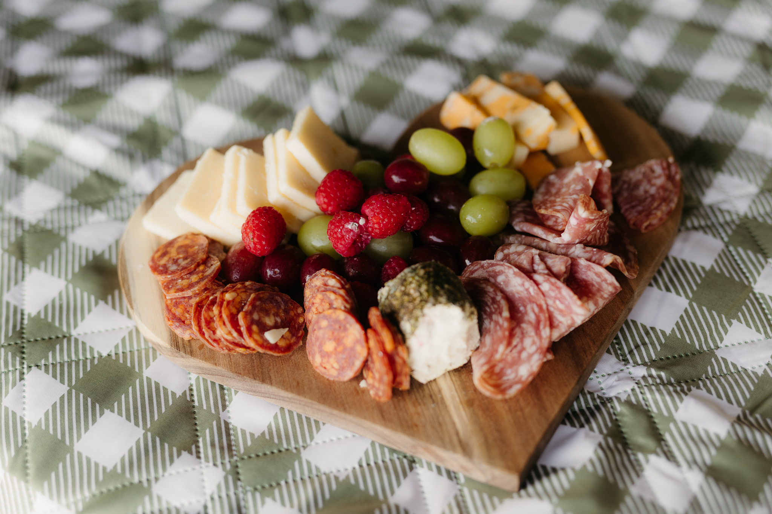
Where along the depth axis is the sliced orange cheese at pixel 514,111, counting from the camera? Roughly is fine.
39 cm.

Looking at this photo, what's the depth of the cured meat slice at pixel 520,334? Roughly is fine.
It's roughly 30 cm from the lens.

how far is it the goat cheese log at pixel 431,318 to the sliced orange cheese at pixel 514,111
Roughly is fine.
About 17 cm, straight-line.

